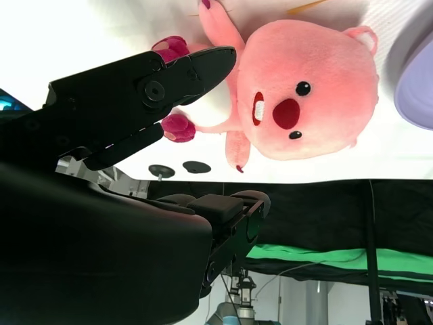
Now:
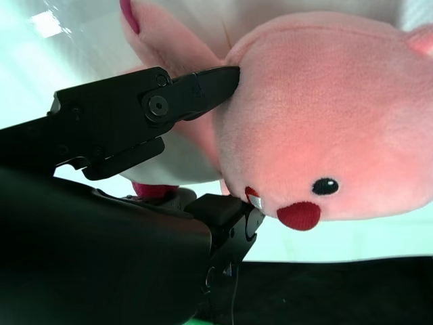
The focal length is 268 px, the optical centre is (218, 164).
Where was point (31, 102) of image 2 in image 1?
hidden
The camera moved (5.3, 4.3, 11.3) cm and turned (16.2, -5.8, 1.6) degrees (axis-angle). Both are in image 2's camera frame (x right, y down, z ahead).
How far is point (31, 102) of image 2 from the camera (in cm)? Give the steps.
Match in image 1: hidden, so can't triangulate
Depth by eye ≈ 21.9 cm
